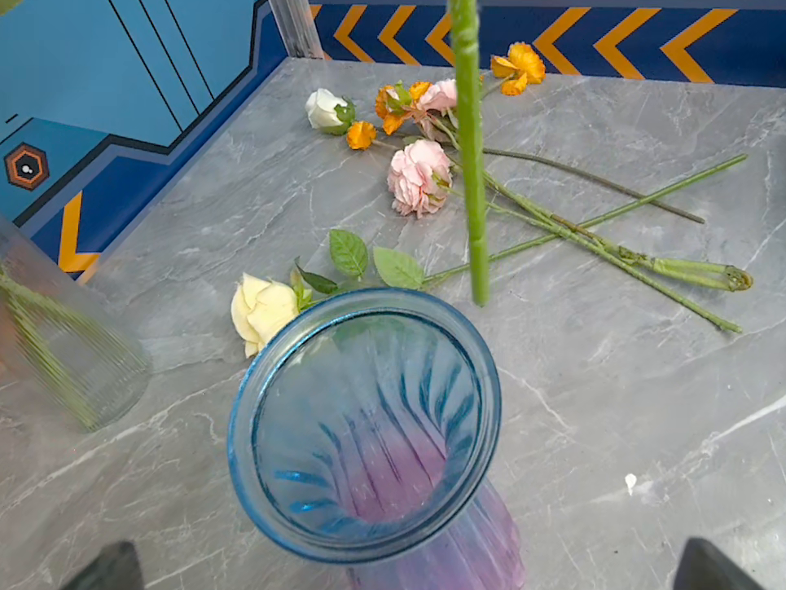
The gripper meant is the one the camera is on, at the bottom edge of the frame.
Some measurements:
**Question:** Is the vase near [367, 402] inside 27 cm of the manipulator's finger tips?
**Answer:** Yep

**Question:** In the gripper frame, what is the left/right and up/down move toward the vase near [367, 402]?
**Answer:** 1.6 cm left, 7.3 cm down

